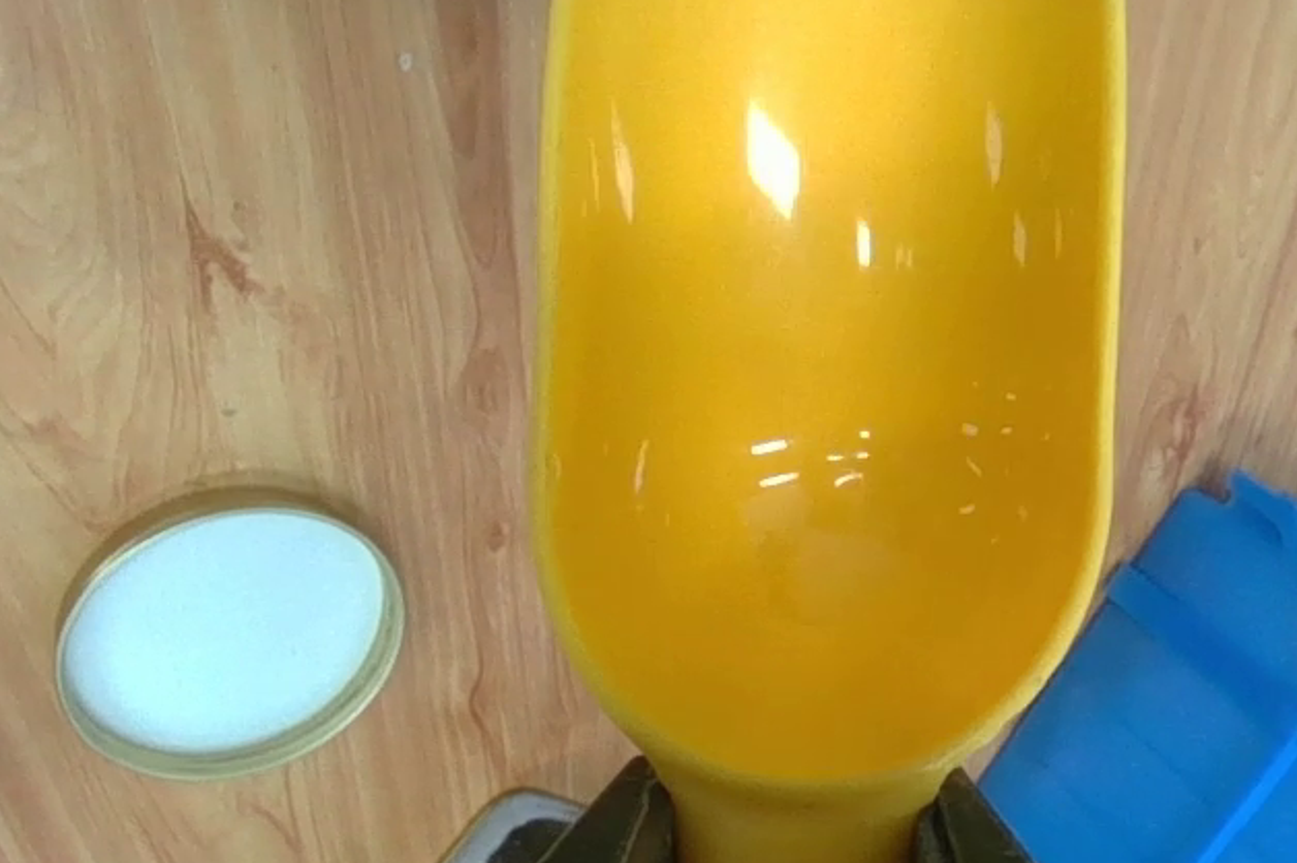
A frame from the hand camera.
Query: How much jaw opening does the lid at (236, 614) require, in cm? No need to be exact. Write numbers in words.
Result: Nine centimetres
Query: Now find how far the yellow scoop at (833, 67) is from the lid at (236, 614). Answer in cm. No need to be exact. Write numbers in words.
Result: Twenty-eight centimetres
Query: From where this photo was taken, how far away is the yellow scoop at (833, 67), in cm? No need to be exact. Write numbers in words.
Result: Eleven centimetres
